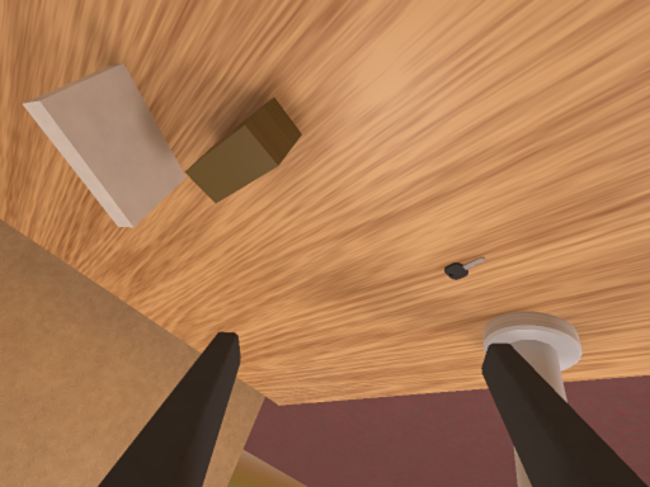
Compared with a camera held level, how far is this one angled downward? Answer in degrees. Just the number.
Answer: 43
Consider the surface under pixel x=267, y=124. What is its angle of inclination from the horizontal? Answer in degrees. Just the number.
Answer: 90
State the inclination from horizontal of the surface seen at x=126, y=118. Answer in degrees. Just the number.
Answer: 90
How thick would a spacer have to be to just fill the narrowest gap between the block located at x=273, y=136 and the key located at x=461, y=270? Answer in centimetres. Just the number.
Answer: 18.8
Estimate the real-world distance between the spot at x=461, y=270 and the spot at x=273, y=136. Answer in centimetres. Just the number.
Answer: 21.7
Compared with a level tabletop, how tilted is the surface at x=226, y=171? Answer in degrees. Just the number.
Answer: 0
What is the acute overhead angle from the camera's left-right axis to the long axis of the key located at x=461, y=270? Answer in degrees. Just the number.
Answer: 52
